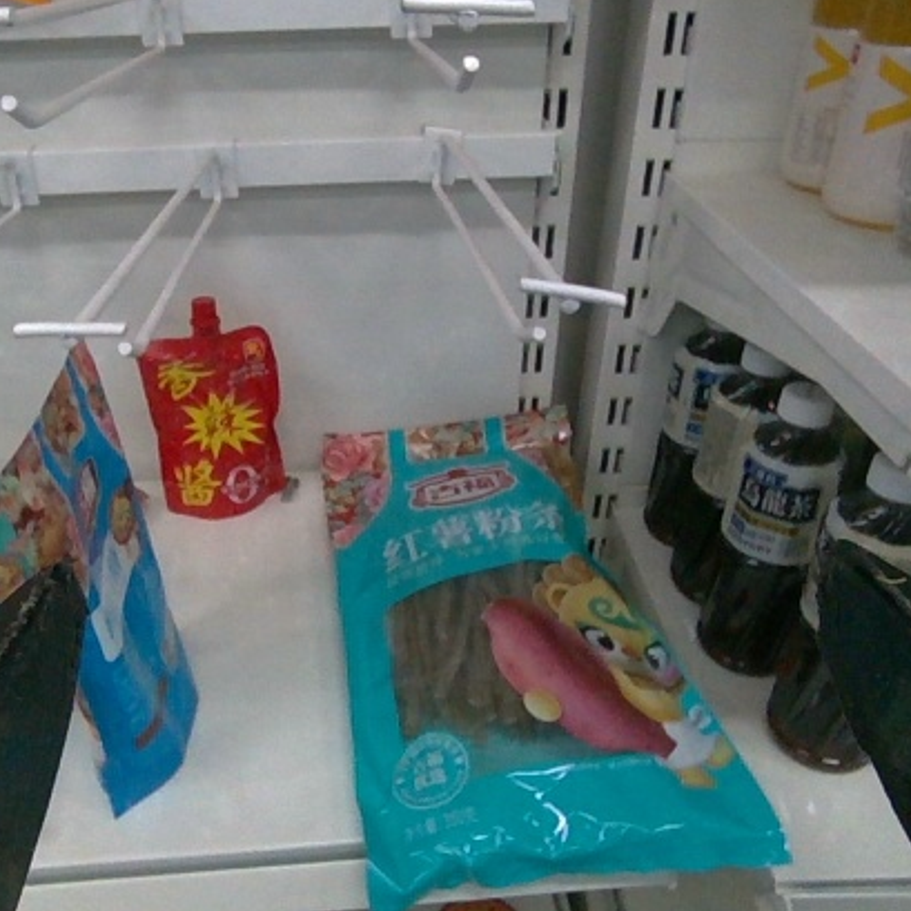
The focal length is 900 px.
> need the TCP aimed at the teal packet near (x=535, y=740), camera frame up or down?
Move down in the image.
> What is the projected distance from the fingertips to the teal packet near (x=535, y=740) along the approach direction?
Looks like 22.7 cm.
